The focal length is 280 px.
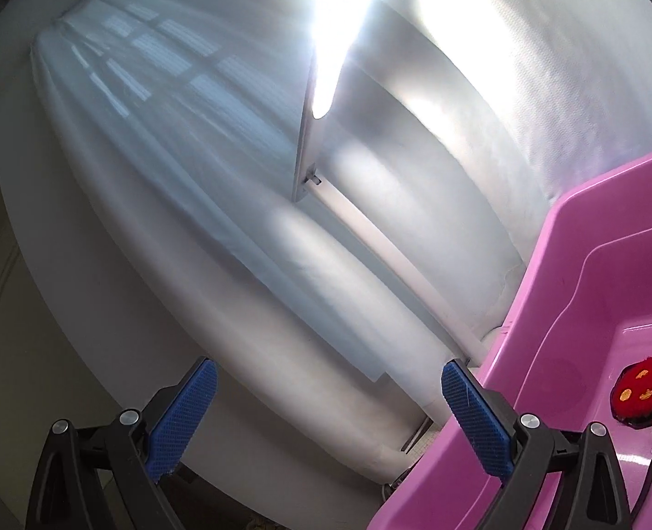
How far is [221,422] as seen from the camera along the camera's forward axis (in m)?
0.35

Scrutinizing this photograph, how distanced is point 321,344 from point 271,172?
0.844ft

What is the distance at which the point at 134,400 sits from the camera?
0.33 metres

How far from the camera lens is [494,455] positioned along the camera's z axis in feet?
0.19

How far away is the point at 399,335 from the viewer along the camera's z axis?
0.34m

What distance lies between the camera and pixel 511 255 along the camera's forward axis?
0.40 metres

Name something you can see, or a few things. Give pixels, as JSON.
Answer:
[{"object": "bright window strip", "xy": [343, 28]}]

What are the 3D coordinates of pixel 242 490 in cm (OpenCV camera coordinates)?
(-13.7, 36.0, 33.4)

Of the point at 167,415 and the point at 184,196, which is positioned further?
the point at 184,196

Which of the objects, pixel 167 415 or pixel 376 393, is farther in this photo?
pixel 376 393

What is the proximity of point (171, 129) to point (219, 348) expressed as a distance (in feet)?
1.14

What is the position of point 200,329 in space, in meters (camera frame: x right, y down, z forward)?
(-0.145, 0.072, 0.297)

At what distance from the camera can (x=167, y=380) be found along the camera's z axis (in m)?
0.36

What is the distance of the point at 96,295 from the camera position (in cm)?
34.8

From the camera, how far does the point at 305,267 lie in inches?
12.65

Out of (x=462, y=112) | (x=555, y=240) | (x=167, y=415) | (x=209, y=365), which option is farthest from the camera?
(x=462, y=112)

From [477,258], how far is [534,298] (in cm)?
22.1

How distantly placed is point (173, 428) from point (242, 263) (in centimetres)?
33.8
